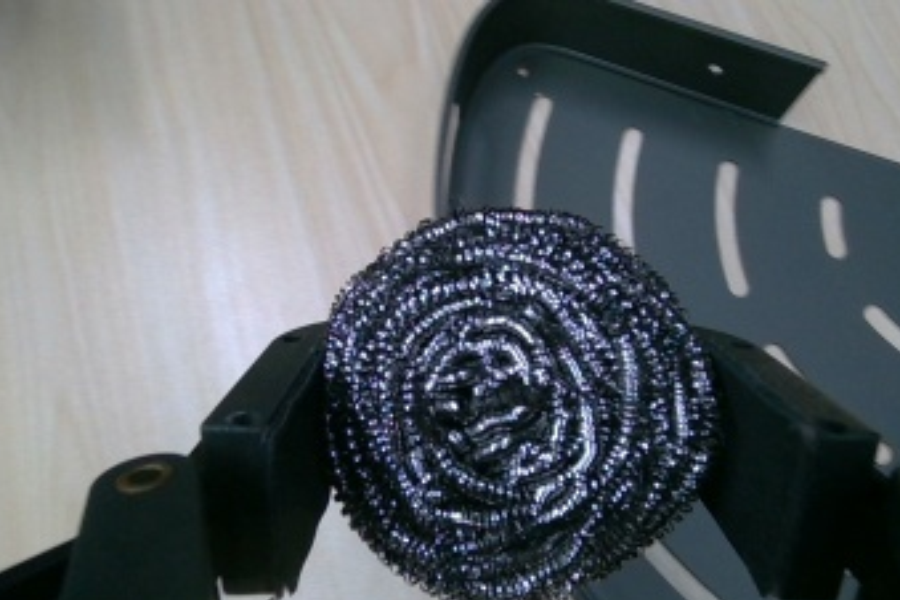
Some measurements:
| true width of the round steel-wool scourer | 51 millimetres |
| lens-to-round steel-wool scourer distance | 69 millimetres |
